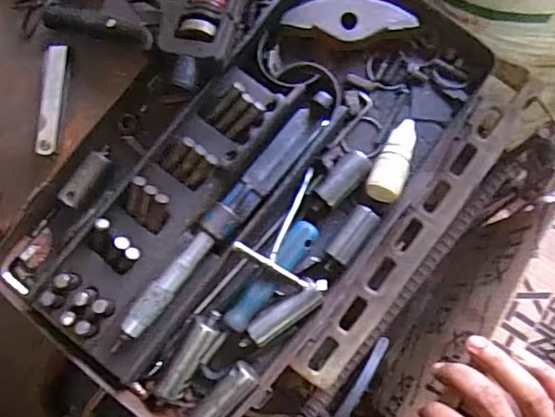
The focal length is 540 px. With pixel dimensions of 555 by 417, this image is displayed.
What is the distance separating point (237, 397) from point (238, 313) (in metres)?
0.06

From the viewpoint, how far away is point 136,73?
409 millimetres

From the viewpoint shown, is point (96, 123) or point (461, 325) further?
point (461, 325)

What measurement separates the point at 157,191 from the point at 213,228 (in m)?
0.05

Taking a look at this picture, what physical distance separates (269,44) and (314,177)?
0.11m

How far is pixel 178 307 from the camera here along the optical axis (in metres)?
0.36

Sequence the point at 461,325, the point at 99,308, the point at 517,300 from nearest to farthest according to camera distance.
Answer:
the point at 99,308 → the point at 517,300 → the point at 461,325

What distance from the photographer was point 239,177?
382mm

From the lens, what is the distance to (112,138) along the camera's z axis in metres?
0.40

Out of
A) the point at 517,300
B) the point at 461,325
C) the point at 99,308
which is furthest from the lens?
the point at 461,325

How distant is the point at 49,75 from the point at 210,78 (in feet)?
0.44

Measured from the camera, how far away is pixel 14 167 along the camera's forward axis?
0.40 metres

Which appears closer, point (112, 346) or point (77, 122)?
point (112, 346)

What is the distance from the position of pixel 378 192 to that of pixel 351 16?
5.41 inches

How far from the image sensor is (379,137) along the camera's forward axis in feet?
1.35

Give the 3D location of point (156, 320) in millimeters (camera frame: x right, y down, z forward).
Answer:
(-81, 74, 354)

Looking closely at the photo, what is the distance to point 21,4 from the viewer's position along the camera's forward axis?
42.2cm

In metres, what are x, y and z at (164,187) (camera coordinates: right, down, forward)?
(-0.078, -0.014, 0.369)

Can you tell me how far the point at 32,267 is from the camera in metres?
0.39

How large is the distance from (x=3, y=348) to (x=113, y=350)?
0.47 meters

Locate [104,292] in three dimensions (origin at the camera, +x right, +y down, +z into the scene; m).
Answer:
(-0.120, 0.058, 0.370)

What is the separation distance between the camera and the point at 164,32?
1.237ft
